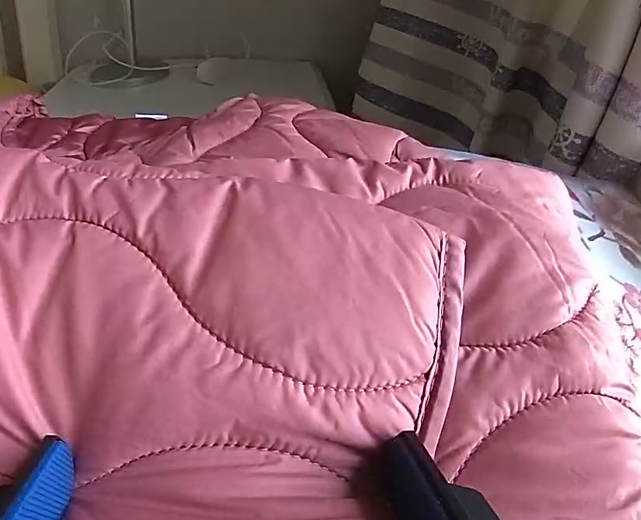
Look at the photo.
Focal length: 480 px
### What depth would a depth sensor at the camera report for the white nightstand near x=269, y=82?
About 868 millimetres.

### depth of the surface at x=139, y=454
About 96 millimetres.

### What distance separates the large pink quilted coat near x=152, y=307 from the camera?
About 112 millimetres.

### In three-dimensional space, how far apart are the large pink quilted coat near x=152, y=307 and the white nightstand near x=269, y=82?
About 836 millimetres.

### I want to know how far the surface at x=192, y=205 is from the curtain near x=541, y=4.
About 540 millimetres.

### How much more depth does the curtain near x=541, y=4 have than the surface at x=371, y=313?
About 345 millimetres.

